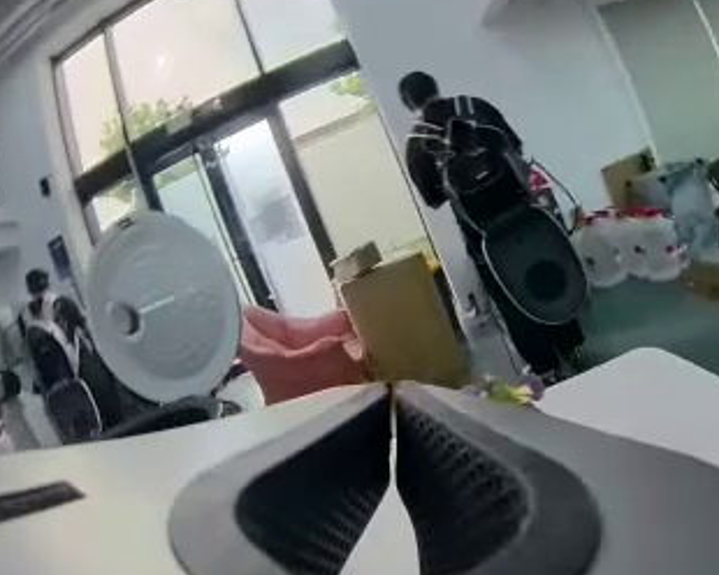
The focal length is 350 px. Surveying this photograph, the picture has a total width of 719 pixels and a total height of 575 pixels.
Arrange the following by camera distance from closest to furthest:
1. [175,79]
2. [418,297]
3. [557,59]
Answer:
[418,297] → [557,59] → [175,79]

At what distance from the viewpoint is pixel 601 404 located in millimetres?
433

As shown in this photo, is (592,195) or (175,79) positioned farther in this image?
(175,79)

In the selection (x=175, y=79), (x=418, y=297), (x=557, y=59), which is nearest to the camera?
(x=418, y=297)

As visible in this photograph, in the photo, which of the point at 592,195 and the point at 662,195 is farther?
the point at 592,195

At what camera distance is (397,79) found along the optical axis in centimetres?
267.7

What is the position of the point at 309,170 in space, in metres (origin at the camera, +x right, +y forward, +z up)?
(-0.493, 3.226, 1.103)

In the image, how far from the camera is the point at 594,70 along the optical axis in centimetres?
238.0

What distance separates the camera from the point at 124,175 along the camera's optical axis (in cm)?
341.2

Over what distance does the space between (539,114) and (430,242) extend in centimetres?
152.6

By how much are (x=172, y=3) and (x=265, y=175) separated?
7.881 ft

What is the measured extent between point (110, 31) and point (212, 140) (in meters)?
2.195

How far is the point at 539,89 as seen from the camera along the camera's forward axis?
250.3 centimetres

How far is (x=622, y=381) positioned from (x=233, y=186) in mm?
3527

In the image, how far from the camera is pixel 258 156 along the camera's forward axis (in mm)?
3247

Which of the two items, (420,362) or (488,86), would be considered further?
(488,86)

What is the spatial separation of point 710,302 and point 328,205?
3057 mm

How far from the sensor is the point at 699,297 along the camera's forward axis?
155.2cm

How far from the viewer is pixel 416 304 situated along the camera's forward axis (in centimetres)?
204.5

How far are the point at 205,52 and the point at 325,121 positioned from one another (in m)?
1.577

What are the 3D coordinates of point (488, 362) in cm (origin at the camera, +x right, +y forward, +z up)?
(77.9, 210.0, -48.3)

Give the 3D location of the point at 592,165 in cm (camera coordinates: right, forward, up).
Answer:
(207.6, 259.3, 102.2)

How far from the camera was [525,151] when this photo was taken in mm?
2657
